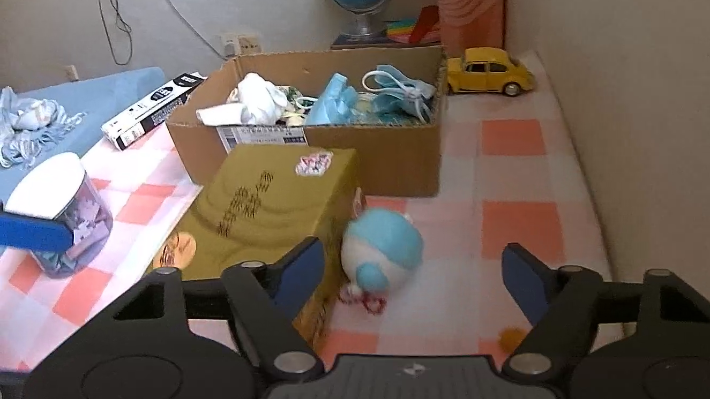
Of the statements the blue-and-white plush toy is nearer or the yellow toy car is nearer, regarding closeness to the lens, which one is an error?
The yellow toy car is nearer.
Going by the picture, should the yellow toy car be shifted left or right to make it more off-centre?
Right.
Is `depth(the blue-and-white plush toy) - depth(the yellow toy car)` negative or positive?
Negative.
